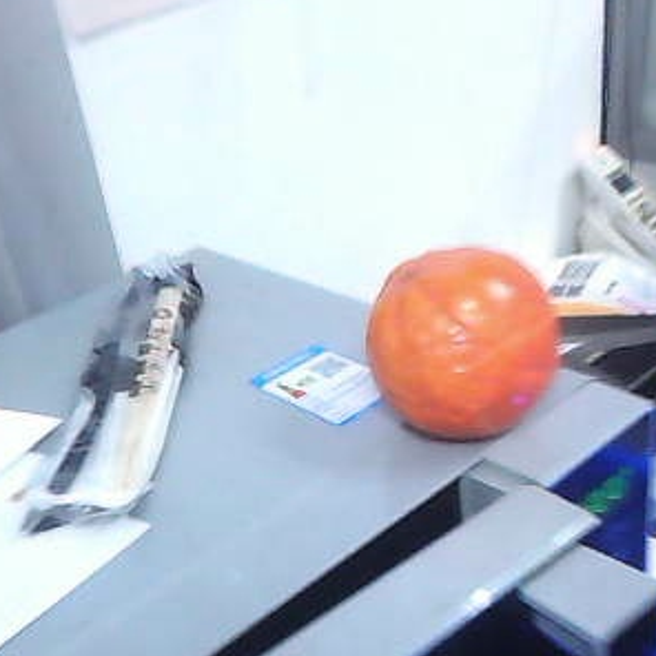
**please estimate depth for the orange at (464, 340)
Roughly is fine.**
Roughly 14 in from the viewpoint.

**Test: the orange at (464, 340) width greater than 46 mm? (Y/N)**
Y

